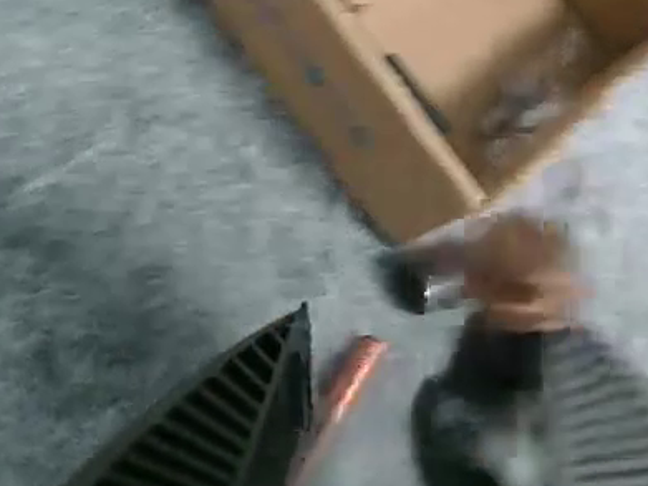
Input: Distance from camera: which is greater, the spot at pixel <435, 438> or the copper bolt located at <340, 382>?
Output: copper bolt located at <340, 382>
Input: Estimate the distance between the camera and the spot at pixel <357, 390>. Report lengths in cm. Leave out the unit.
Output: 22
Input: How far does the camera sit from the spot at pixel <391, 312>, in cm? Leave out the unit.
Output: 23
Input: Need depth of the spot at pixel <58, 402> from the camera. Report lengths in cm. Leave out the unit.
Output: 19
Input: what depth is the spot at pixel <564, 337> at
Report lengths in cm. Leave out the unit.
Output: 11
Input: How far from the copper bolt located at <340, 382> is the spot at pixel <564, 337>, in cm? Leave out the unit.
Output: 12
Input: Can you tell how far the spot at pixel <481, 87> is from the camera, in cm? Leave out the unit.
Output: 26
